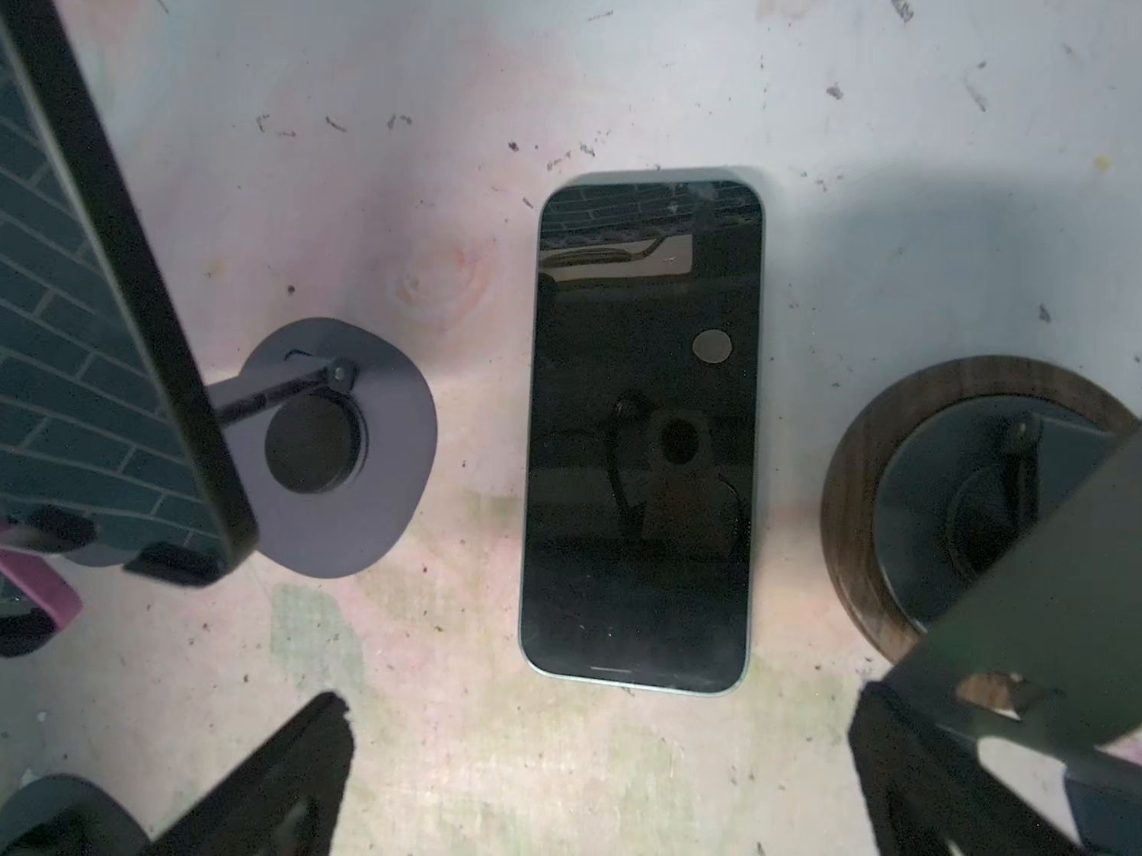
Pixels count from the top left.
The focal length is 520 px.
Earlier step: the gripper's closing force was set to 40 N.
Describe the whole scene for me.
A dark, glossy device lies on a pale, stained tabletop with pink and greenish patches. Stands with metal arms are on either side of it, and a dark panel on the left shows a reflection of a brick wall. Two dark gripper fingers reach in from the bottom of the view.
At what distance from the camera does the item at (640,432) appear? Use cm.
Estimated at 16.1 cm.
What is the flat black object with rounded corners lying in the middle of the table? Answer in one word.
Phone
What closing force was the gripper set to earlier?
The gripper's closing force was set to 40 N.
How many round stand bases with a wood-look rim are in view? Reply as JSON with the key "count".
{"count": 1}
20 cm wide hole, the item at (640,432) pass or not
yes
